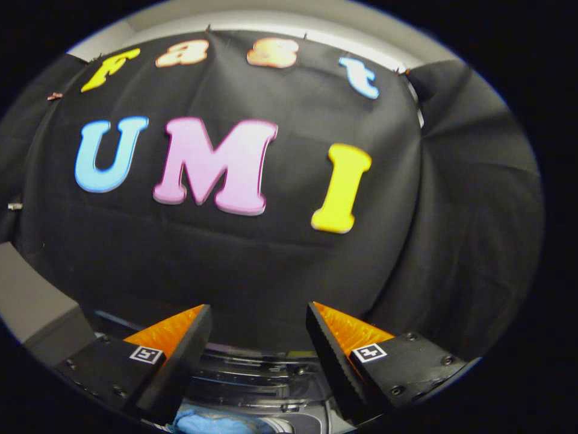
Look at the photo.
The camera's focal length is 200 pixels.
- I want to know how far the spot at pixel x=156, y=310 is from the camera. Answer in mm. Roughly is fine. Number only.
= 524
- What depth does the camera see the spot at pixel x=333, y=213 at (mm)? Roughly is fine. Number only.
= 626
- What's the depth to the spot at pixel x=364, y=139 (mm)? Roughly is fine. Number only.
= 628
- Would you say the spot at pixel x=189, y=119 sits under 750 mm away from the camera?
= Yep.
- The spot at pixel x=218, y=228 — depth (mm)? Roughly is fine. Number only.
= 553
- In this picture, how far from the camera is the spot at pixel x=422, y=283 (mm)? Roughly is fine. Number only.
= 576
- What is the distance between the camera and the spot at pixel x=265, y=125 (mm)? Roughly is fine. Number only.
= 550
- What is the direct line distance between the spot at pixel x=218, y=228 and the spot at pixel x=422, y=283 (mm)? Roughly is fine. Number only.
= 757
